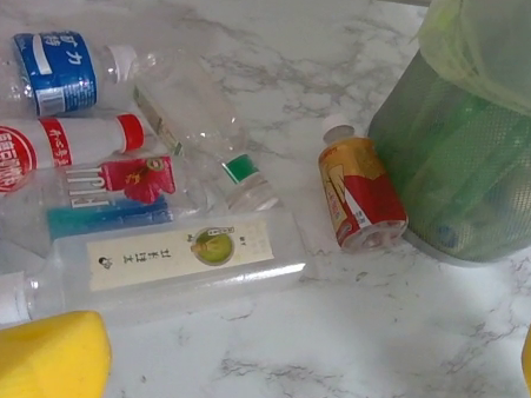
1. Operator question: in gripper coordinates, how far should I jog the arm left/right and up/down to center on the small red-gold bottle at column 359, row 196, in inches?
Move 1.4 inches to the right and 4.9 inches down.
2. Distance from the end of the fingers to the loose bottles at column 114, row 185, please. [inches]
Something like 10.7 inches.
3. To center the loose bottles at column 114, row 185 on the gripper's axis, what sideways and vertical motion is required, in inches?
To center the loose bottles at column 114, row 185 on the tool axis, the gripper moves 5.7 inches to the left and 3.2 inches down.
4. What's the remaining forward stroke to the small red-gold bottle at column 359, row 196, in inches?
Roughly 11.0 inches.
